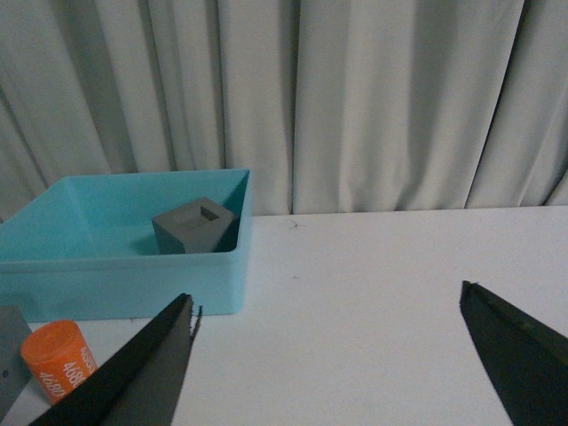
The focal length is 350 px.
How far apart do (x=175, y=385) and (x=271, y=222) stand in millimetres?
546

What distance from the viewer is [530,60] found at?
485 mm

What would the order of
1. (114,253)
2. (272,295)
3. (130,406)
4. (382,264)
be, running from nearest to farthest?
(130,406), (272,295), (382,264), (114,253)

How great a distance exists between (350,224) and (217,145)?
0.859 feet

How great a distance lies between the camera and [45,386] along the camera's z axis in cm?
32.1

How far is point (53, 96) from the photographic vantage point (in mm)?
521

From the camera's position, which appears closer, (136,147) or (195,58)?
(195,58)

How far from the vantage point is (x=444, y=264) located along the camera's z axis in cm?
52.1

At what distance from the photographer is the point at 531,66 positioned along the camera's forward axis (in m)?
0.488

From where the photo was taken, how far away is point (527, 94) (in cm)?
51.1

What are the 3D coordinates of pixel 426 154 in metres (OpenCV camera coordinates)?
(0.235, -0.103, 0.584)

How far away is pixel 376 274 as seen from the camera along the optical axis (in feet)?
1.654

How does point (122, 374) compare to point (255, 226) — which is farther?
point (255, 226)

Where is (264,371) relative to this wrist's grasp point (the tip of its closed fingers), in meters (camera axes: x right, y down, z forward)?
(-0.030, 0.142, 0.276)

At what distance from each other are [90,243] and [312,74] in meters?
0.451

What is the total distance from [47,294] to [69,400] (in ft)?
1.396

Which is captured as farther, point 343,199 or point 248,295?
point 343,199

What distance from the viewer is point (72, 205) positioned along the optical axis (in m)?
0.595

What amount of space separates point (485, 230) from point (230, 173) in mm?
440

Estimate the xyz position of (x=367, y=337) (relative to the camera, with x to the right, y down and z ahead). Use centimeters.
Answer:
(9.7, 14.0, 41.0)

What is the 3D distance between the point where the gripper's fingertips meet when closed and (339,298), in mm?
381

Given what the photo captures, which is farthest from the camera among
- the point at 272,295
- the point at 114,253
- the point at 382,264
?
the point at 114,253

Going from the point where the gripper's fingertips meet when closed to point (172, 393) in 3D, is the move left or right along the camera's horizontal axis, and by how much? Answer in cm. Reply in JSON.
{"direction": "left", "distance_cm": 3.5}

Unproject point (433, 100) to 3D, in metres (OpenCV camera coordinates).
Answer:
(0.226, -0.177, 0.533)

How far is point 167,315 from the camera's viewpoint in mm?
87

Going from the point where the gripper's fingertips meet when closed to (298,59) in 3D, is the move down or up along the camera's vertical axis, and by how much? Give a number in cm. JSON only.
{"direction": "up", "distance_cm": 24.7}

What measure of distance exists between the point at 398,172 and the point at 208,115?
0.335 meters
